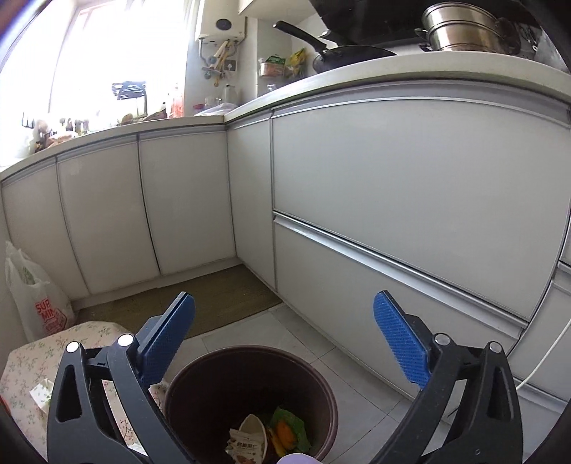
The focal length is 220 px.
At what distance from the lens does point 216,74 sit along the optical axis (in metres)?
1.195

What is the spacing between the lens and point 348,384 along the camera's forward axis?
0.518 metres

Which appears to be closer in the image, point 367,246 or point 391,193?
point 391,193

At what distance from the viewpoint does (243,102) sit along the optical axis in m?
1.289

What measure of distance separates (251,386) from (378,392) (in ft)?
1.253

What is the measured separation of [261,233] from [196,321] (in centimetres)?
43.8

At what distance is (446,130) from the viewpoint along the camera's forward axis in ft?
0.786

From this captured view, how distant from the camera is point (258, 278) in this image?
1059mm

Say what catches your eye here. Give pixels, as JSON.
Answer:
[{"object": "wrapper", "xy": [246, 444]}]

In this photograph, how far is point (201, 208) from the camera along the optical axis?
0.945 m

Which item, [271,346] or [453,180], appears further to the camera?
[271,346]

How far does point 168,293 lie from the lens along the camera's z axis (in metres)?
0.912

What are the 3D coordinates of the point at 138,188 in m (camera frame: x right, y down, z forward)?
(-0.612, -0.185, 0.751)

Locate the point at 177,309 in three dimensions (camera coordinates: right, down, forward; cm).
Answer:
(-4.9, 3.5, 8.7)

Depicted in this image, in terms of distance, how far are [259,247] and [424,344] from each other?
81.1 cm

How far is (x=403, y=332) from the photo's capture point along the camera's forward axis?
7.4cm

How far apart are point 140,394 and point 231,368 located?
37.0cm

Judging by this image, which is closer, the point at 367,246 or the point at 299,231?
the point at 367,246
